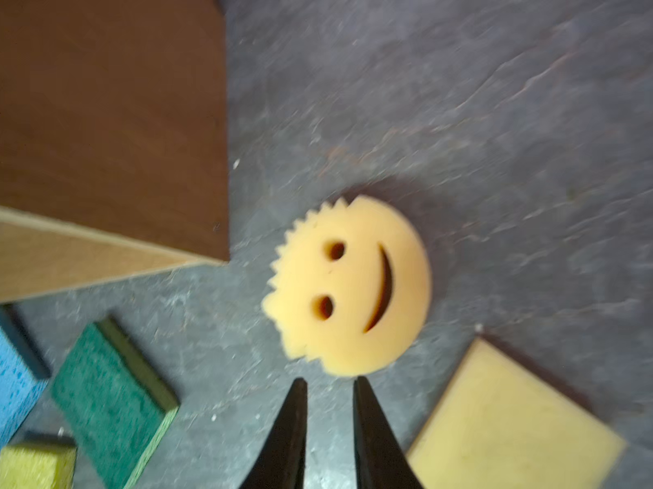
[INFO] the smiley at (350, 287) observed depth: 6.5 inches
[INFO] depth of point (374, 331): 6.1 inches
[INFO] camera-to-tan sponge at (511, 419) distance: 5.7 inches
[INFO] measured depth of point (401, 359): 7.2 inches
[INFO] point (183, 219) depth value: 7.7 inches
[INFO] point (332, 402) observed depth: 7.6 inches
[INFO] point (152, 339) depth value: 9.7 inches
[INFO] point (149, 316) compared to point (109, 154), nearer: point (109, 154)
